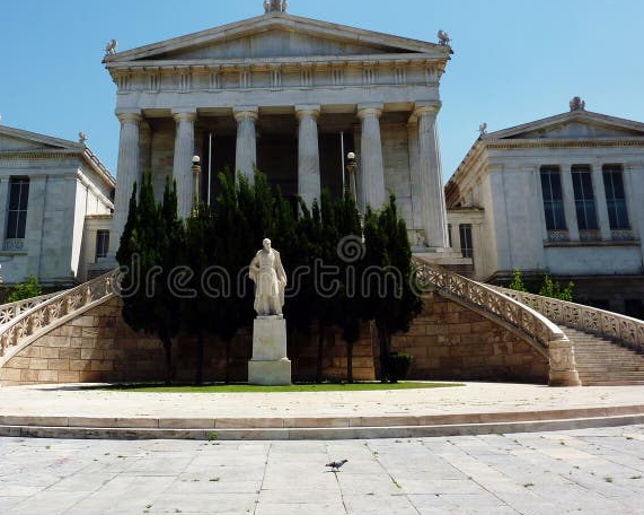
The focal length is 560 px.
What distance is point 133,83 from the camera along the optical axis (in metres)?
34.5

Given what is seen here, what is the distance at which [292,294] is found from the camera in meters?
19.7

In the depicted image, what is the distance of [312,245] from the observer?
2012 centimetres

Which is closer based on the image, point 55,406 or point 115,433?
point 115,433

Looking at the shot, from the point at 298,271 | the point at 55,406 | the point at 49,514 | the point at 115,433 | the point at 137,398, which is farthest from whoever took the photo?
the point at 298,271

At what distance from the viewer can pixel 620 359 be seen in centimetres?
1913

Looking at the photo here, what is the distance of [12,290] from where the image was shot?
33019mm

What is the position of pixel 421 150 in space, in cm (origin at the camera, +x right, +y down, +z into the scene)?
(588, -636, 3424)

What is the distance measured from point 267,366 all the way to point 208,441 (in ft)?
30.2

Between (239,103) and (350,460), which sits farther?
(239,103)

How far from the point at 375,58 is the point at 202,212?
19.2 meters

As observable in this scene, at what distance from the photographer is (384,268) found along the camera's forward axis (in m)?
20.0

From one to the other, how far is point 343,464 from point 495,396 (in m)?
7.62

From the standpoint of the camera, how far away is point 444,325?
22744 millimetres

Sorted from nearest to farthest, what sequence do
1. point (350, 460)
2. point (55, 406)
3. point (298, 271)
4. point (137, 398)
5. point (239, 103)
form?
1. point (350, 460)
2. point (55, 406)
3. point (137, 398)
4. point (298, 271)
5. point (239, 103)

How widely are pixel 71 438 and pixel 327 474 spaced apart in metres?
4.55

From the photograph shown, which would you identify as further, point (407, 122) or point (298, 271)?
point (407, 122)

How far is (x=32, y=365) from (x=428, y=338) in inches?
585

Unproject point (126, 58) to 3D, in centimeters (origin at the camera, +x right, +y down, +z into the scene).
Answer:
(-1217, -1241, 3447)

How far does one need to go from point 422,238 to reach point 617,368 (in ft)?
48.3

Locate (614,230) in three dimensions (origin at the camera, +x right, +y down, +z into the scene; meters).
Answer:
(19.55, -1.77, 39.42)

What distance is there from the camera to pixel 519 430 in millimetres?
9083

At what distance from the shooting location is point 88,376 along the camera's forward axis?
20732 millimetres
